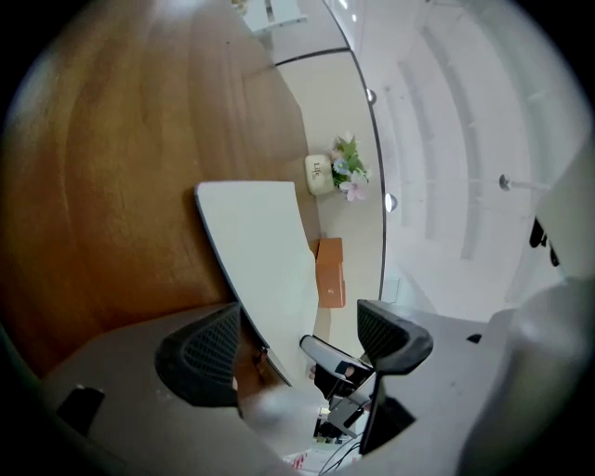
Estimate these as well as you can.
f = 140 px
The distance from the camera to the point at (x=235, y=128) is 10.9 cm.
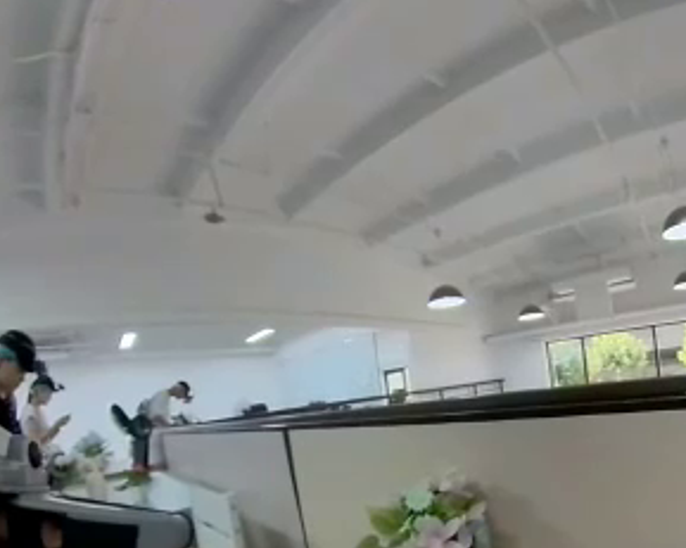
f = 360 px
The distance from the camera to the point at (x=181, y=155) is 363.7 cm.
